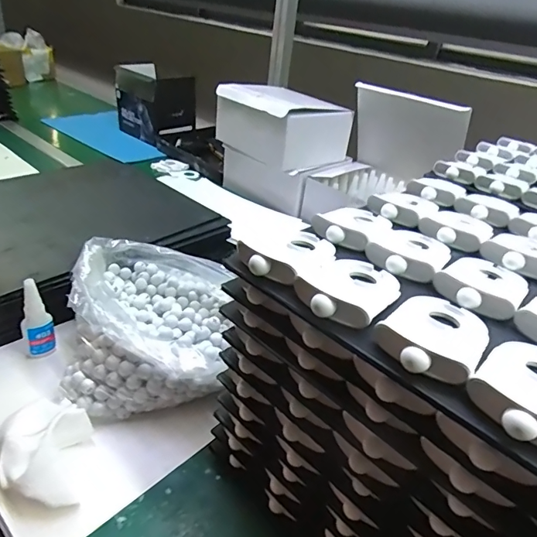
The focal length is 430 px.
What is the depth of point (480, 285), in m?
0.328
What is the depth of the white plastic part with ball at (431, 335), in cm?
27.4
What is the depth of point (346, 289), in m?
0.298
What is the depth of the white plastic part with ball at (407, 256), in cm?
36.7
